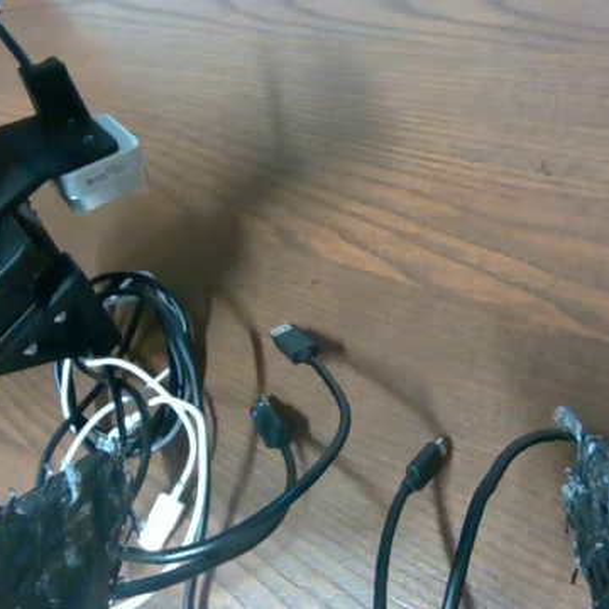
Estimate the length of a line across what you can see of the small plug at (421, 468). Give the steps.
Physical size ≈ 2.4 cm
Edges: (408, 482), (447, 444)
Apparent size = √((447 − 408)² + (482 − 444)²) = 54 px
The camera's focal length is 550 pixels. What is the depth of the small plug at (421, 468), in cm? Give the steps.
Distance = focal length × physical size / apparent size = 550 × 2.4 / 54 = 24.4 cm
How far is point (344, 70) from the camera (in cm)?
41.4
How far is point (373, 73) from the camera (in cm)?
40.0
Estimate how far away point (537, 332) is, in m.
0.261
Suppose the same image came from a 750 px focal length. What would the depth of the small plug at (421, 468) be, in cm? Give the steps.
Distance = focal length × physical size / apparent size = 750 × 2.4 / 54 = 33.3 cm
